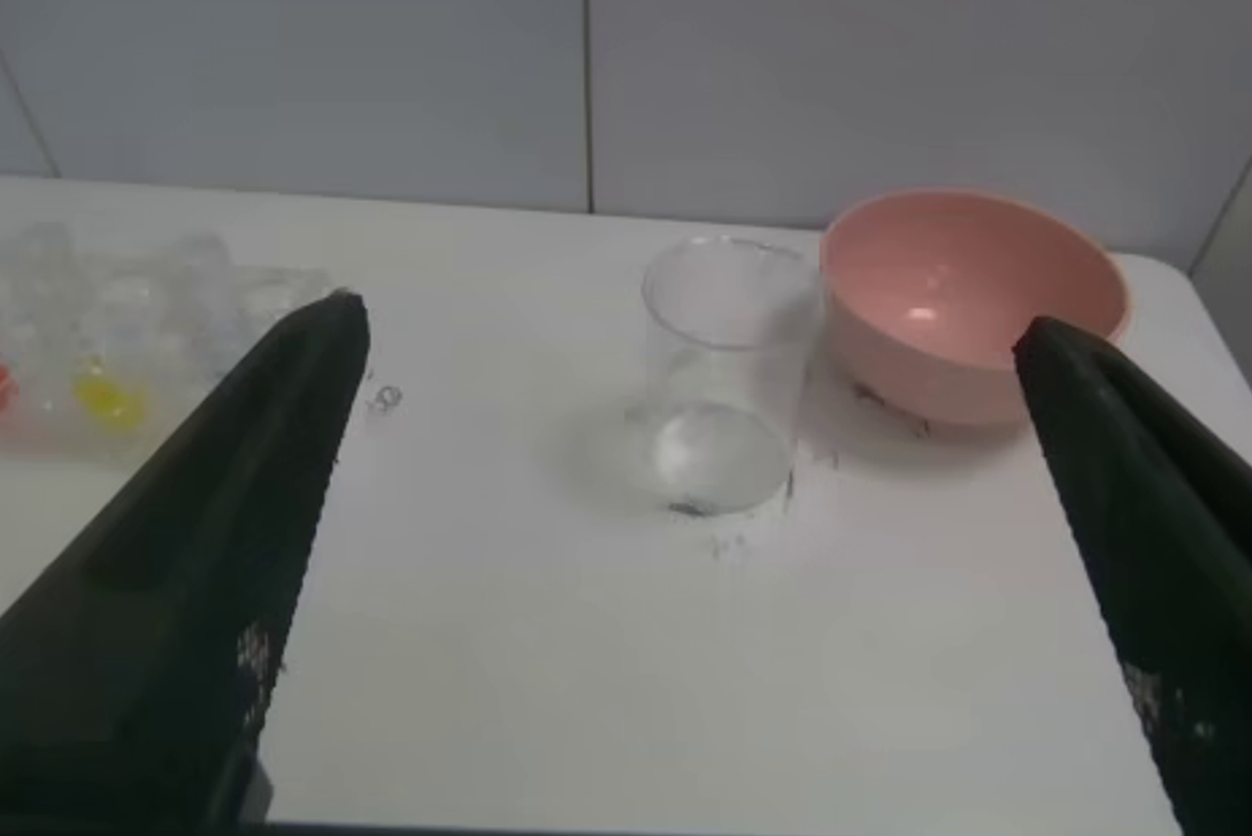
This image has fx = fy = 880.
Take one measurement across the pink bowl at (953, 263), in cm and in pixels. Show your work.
True span ≈ 14.5 cm
Edges: (831, 307), (1126, 307)
Span in the image = 1126 - 831 = 295 px
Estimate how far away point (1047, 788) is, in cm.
32.1
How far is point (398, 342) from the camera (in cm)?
50.7
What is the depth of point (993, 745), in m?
0.33
